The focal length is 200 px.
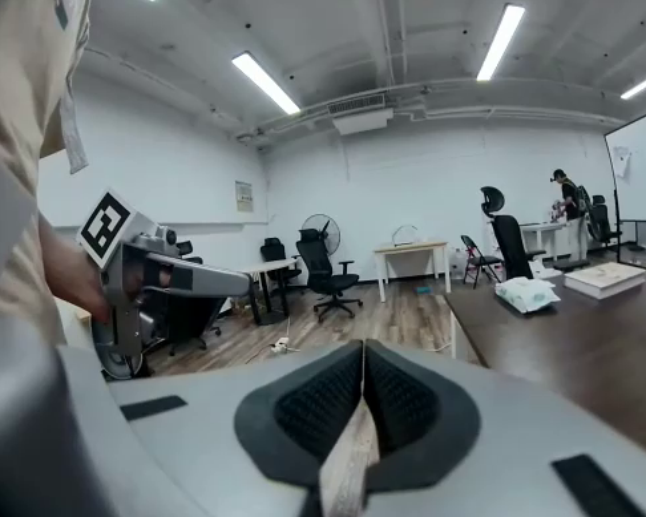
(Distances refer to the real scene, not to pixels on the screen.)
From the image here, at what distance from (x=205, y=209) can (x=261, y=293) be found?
64.78 inches

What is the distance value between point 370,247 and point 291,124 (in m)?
2.58

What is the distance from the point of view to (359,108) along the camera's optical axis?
8.165 ft

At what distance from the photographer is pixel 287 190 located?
13.116 ft

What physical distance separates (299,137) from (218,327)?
11.705ft

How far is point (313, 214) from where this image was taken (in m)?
3.85

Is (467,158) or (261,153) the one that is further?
(261,153)

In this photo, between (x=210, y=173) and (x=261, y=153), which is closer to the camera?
(x=210, y=173)

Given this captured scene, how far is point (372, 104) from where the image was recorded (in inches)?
94.41

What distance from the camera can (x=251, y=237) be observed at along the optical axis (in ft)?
12.52

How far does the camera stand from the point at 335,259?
379.3 cm

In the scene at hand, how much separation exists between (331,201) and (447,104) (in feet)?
8.95

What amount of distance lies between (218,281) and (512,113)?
14.315 ft

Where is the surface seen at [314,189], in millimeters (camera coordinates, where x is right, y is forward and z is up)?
(-193, 3784, 1334)

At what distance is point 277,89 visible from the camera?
1918 mm

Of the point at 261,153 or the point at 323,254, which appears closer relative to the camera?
the point at 323,254

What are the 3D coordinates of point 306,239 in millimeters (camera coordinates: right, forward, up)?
(-219, 2633, 240)

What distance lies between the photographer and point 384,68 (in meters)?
2.02

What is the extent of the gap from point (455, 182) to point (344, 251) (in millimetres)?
2363

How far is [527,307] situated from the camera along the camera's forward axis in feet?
1.11

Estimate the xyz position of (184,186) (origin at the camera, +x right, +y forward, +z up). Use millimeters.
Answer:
(-1982, 2535, 951)
